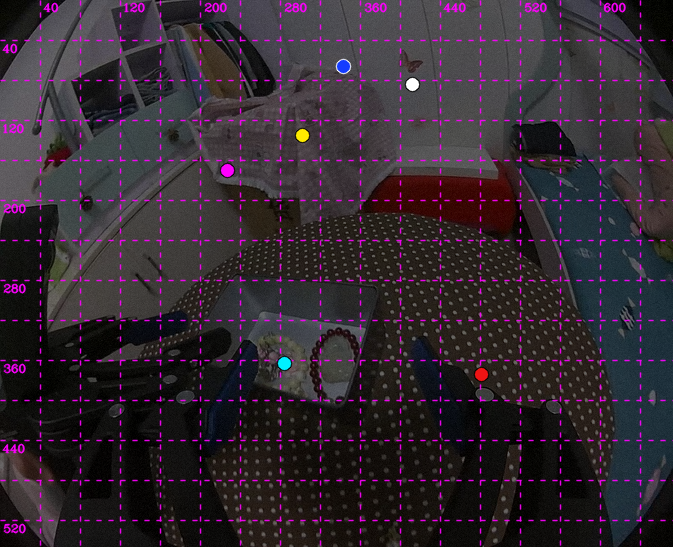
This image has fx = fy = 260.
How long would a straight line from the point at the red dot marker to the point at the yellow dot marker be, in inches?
30.0 in

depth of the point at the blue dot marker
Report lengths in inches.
41.3 in

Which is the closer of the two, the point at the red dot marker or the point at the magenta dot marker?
the point at the red dot marker

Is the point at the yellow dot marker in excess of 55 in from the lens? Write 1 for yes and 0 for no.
0

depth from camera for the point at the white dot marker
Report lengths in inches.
40.8 in

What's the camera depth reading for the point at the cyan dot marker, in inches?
9.5 in

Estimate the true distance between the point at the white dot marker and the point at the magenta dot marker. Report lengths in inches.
40.8 in

